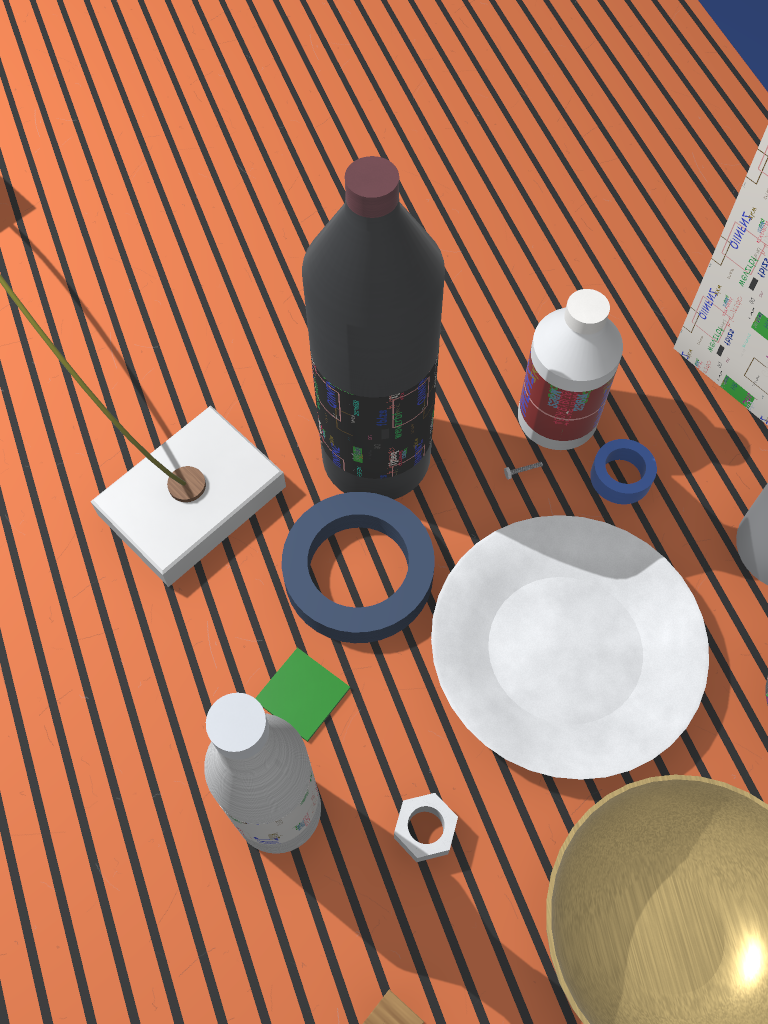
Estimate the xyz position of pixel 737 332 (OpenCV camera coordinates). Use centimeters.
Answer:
(27.6, -14.0, 82.8)

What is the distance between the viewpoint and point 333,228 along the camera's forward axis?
615 mm

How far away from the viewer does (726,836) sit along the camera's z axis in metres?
0.702

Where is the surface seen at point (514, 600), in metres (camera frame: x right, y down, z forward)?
(0.098, 0.067, 0.800)

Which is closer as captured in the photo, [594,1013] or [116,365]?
[594,1013]

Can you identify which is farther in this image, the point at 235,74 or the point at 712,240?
the point at 235,74

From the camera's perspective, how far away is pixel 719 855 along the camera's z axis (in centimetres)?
70.8

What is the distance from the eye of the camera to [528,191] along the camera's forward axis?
982 mm

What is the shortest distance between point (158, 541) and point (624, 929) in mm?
425

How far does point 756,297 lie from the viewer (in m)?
0.788

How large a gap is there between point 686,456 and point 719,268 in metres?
0.151

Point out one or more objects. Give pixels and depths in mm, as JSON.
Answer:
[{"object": "bottle", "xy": [374, 335], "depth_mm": 639}]

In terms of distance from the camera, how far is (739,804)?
68.3cm

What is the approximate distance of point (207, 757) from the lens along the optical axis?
60.7 centimetres

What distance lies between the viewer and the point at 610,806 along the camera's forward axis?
0.685 meters

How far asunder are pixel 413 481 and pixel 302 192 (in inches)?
12.80

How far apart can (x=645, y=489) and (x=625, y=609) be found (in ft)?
0.322

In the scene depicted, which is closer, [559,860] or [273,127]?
[559,860]
